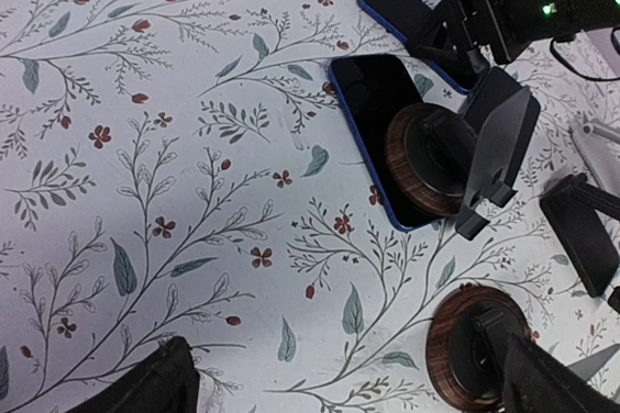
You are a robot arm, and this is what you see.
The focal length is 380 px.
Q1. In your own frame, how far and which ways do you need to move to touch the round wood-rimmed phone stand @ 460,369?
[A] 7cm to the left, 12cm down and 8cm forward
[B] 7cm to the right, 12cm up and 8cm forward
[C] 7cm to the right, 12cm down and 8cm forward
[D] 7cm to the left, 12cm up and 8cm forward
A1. [C] 7cm to the right, 12cm down and 8cm forward

